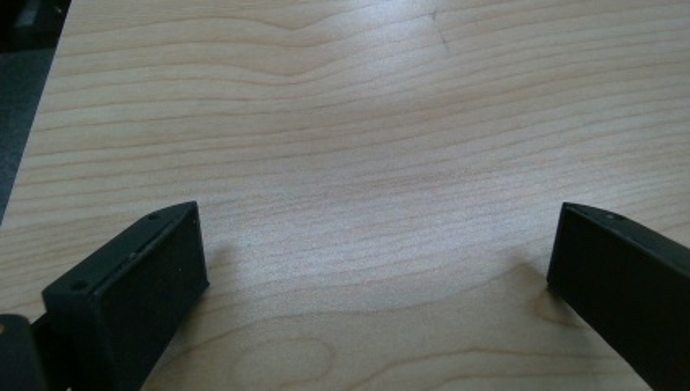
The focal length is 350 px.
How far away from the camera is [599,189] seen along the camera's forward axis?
11.1cm

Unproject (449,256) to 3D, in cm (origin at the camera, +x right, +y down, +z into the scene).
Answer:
(3.0, 1.8, 10.2)

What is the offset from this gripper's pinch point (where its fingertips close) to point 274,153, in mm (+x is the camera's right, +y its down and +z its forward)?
(-33, -21, 4)

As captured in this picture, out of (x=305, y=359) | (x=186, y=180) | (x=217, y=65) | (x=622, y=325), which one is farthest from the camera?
(x=217, y=65)

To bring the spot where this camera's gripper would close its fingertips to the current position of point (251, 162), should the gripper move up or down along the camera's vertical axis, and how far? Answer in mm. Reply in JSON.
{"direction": "up", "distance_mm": 18}

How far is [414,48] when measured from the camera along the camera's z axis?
0.14m

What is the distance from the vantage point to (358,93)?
128mm

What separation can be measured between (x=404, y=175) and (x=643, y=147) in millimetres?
82

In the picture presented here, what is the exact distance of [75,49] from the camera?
0.450 ft

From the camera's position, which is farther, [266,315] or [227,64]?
[227,64]

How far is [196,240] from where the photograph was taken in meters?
0.08

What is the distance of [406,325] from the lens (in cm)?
9.4

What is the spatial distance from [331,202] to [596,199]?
0.08 meters

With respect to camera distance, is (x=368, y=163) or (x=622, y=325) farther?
(x=368, y=163)

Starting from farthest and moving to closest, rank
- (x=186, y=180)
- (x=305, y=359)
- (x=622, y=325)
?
(x=186, y=180) → (x=305, y=359) → (x=622, y=325)

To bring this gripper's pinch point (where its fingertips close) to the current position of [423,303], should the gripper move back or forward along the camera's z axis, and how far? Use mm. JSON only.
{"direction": "back", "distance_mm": 17}

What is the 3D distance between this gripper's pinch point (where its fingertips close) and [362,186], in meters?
0.01

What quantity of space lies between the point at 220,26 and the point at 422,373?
14.3 centimetres

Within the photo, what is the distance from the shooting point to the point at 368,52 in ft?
0.45

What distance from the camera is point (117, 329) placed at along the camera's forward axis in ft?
0.19

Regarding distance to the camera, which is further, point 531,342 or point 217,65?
point 217,65

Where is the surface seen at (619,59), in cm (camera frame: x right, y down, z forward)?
(10.6, -5.3, 13.5)

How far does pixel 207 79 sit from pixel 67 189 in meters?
0.06

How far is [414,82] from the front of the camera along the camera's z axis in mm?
130

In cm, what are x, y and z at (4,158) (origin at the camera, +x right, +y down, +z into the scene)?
(-12.1, -1.3, 12.5)

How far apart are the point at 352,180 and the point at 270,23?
3.08 inches

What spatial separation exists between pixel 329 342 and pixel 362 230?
0.107ft
